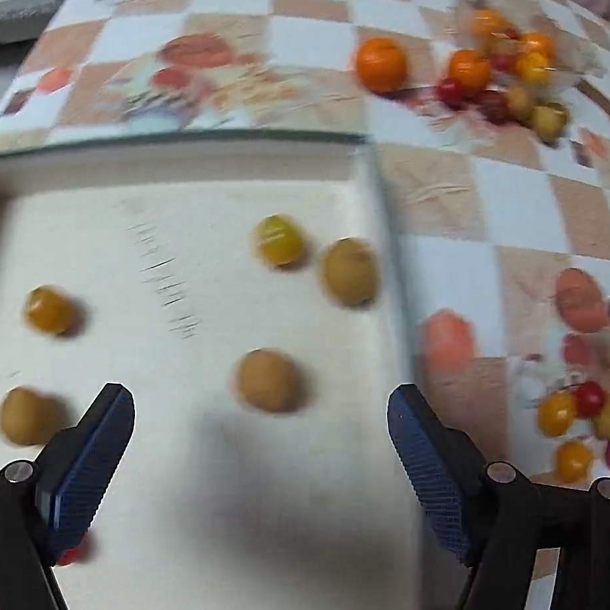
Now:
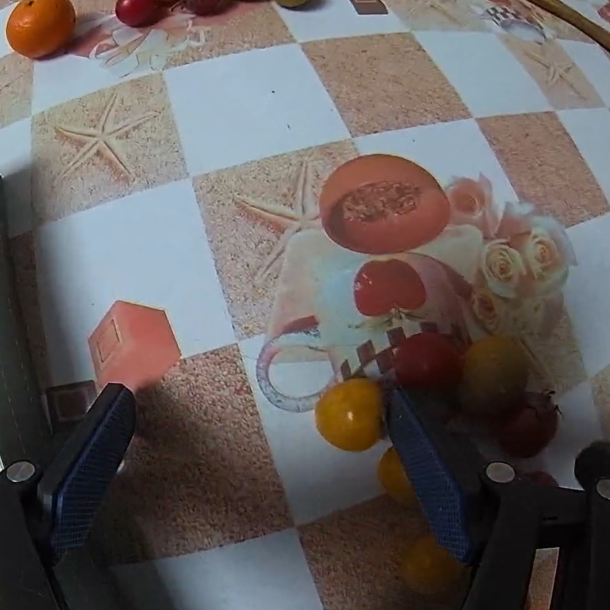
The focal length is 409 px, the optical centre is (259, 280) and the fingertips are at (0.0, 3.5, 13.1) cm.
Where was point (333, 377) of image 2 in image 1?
[544, 392]
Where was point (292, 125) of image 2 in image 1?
[542, 232]
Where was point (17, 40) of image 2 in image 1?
[366, 70]
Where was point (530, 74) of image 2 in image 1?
out of view
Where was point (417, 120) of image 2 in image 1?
[600, 254]
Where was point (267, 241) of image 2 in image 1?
[526, 301]
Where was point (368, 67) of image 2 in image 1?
[580, 206]
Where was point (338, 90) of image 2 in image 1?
[565, 217]
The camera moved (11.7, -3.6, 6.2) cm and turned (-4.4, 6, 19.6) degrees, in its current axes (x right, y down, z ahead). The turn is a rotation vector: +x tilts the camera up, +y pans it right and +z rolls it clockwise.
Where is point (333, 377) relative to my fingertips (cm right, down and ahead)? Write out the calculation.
In image 1: (544, 392)
Lens distortion: too large to triangulate
Estimated depth ~ 12.7 cm
Right of the camera = (x - centre x) * depth / focal length = (333 - 259) * 12.7 / 409 = 2.3 cm
Down from the camera = (y - centre y) * depth / focal length = (377 - 280) * 12.7 / 409 = 3.0 cm
Offset = (right, down, depth) - fingertips = (2.3, 3.0, 12.7) - (0.0, 3.5, 13.1) = (2.3, -0.5, -0.4) cm
Between the fingers? maybe
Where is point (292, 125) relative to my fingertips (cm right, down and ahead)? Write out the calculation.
In image 1: (542, 232)
Lens distortion: too large to triangulate
Estimated depth ~ 15.6 cm
Right of the camera ~ 1.3 cm
Down from the camera ~ -6.3 cm
Offset = (right, down, depth) - fingertips = (1.3, -6.3, 15.6) - (0.0, 3.5, 13.1) = (1.3, -9.8, 2.5) cm
Between the fingers? no
